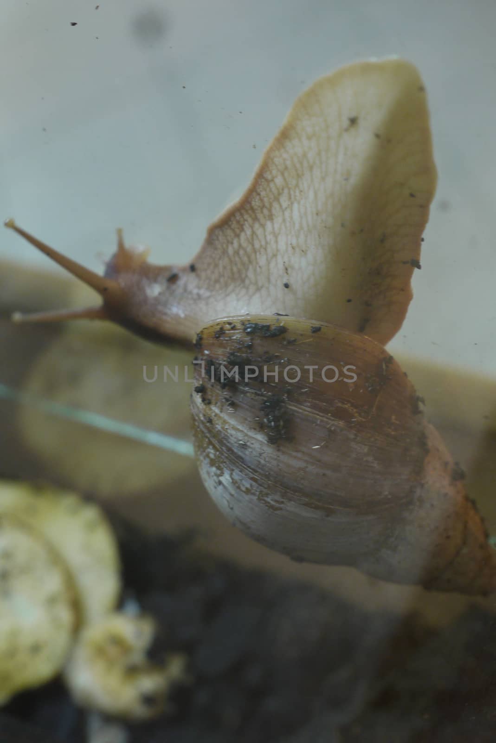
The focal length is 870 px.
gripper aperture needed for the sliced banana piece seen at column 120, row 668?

2.4 cm.

